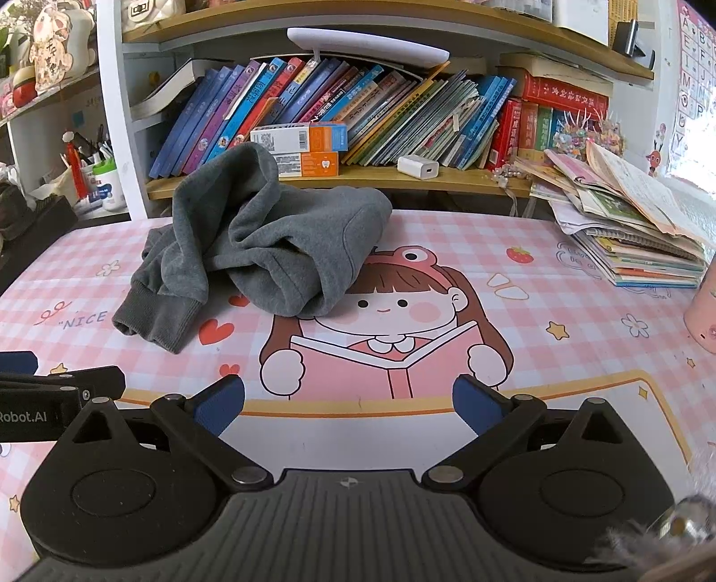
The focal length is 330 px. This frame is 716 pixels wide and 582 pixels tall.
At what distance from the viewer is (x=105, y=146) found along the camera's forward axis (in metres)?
0.543

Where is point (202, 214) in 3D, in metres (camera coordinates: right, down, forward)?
(-0.139, -0.082, 0.298)

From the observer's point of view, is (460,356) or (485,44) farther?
(485,44)

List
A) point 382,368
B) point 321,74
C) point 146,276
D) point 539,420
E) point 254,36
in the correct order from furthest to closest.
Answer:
point 254,36, point 321,74, point 146,276, point 382,368, point 539,420

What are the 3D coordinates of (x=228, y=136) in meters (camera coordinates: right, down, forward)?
(-0.196, -0.274, 0.493)

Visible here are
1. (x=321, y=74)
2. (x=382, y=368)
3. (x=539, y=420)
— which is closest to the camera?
(x=539, y=420)

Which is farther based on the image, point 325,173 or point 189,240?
point 325,173

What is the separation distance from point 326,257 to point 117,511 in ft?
0.790

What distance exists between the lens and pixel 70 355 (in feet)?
0.816

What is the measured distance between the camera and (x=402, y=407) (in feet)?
0.724

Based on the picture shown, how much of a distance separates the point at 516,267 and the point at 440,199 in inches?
8.52

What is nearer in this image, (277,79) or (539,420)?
(539,420)

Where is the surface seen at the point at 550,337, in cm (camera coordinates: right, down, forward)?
(19.0, 3.6, 26.7)

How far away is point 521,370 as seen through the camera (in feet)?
0.792

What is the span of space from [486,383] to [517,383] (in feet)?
0.089

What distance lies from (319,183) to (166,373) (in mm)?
354

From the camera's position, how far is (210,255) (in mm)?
299

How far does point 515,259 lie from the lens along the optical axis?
37.4cm

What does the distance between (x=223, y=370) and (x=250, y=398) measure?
38 mm

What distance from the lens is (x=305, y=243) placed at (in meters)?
0.259

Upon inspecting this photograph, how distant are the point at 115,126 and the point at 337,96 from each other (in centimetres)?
36.2

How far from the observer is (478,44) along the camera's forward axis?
467 mm

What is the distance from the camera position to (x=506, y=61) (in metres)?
0.468
